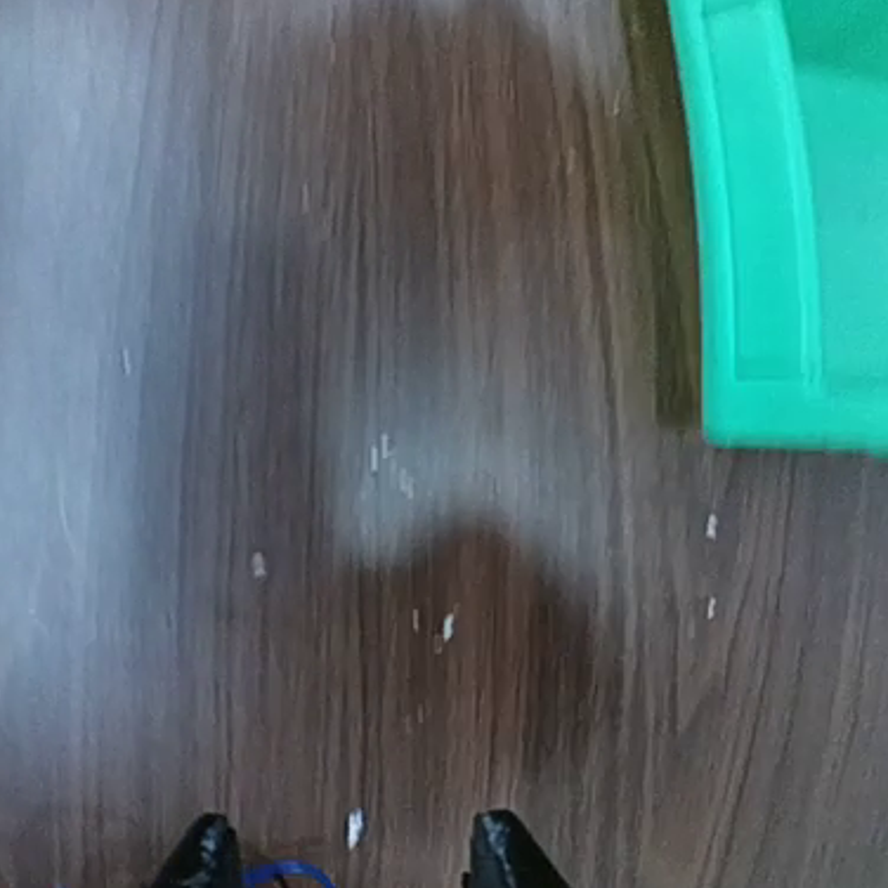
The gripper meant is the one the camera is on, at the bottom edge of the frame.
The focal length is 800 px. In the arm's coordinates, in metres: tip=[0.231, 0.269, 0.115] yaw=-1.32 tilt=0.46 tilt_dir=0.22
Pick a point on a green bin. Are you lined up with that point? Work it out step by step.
Green bin: pixel (879, 22)
Where the gripper would land: (347, 662)
Offset right in the picture ≈ 0.141 m
Offset up in the picture ≈ 0.161 m
Picture right, in the arm's axes = (cos(yaw), sin(yaw)) = (cos(-1.32), sin(-1.32)) = (0.248, -0.969)
Picture up, in the arm's axes = (-sin(yaw), cos(yaw)) = (0.969, 0.248)
Move = offset right × picture right + offset up × picture up = 0.141 × (0.248, -0.969) + 0.161 × (0.969, 0.248) = (0.191, -0.097) m
New position = tip + move = (0.231, 0.269) + (0.191, -0.097) = (0.422, 0.172) m
Length of the move = √(0.191² + (-0.097)²) = 0.214 m
Lined up (within 0.02 m)? 0.214 ≥ 0.02, so no
